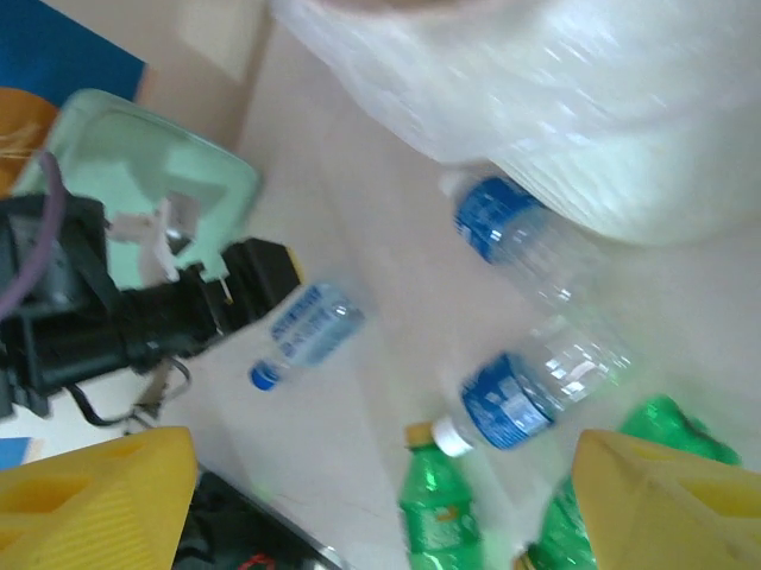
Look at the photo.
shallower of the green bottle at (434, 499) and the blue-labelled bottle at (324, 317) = the green bottle
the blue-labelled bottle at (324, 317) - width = 2.6 inches
